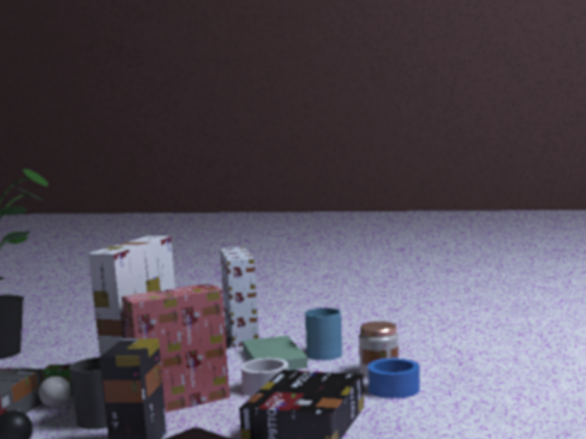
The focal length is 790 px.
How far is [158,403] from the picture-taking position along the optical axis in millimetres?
1299

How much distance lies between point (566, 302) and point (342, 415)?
1046mm

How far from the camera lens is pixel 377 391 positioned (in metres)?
1.444

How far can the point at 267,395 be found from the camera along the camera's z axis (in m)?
1.304

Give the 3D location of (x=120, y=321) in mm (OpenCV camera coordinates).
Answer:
(-311, 186, 1447)

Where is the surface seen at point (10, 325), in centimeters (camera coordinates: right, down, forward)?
(-63.8, 24.3, 182.2)

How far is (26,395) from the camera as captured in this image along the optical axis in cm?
146.5

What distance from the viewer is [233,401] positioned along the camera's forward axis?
1.467 metres

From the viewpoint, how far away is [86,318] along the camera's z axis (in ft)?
7.128

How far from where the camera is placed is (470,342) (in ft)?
5.779

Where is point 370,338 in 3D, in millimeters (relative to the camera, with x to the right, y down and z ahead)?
(153, 234, 1541)

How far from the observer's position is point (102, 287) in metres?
1.450

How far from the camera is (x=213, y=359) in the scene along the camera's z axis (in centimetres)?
146.3
